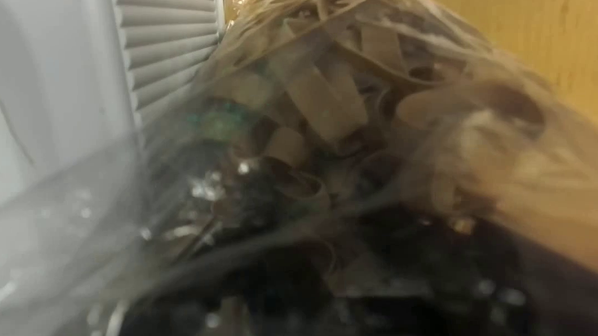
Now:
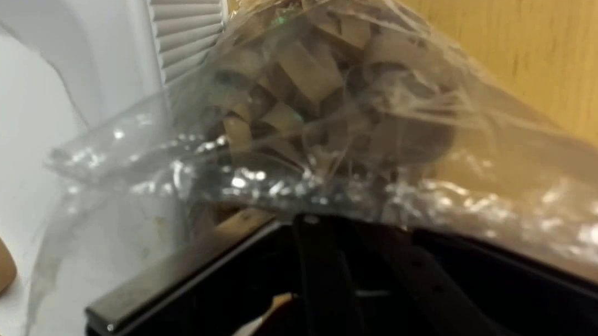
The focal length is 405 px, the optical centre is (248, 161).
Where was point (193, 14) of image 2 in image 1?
[180, 21]
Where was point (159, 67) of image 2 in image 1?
[129, 88]
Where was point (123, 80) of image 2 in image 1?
[79, 105]
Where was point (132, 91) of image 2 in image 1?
[91, 121]
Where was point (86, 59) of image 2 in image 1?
[29, 77]
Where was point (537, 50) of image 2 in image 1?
[583, 70]
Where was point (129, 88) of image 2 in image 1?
[87, 117]
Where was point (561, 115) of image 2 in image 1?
out of view
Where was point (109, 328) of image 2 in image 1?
on the gripper
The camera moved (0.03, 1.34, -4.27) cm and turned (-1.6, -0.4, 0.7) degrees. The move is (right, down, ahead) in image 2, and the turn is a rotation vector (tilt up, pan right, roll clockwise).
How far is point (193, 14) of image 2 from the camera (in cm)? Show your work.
In image 1: (180, 21)
Lens distortion: small
Without the rotation = (180, 21) rotated by (1.6, 0.4, -0.7) degrees = (180, 9)
Shift in x = 180 − 193 = -13 px
Pixels from centre = 180 − 248 = -68 px
Depth = (focal length × move right − pixels from centre × move ahead) ÷ shift = (405 × 0.03 − (-68) × (-4.27)) ÷ (-13) = (12.15 − 290.36) ÷ (-13) = -278.21 ÷ (-13) = 21.4 cm
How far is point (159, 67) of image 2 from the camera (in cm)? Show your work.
In image 1: (129, 88)
Lens distortion: small
Without the rotation = (129, 88) rotated by (1.6, 0.4, -0.7) degrees = (130, 78)
Shift in x = 130 − 159 = -29 px
Pixels from centre = 130 − 248 = -118 px
Depth = (focal length × move right − pixels from centre × move ahead) ÷ shift = (405 × 0.03 − (-118) × (-4.27)) ÷ (-29) = (12.15 − 503.86) ÷ (-29) = -491.71 ÷ (-29) = 17.0 cm
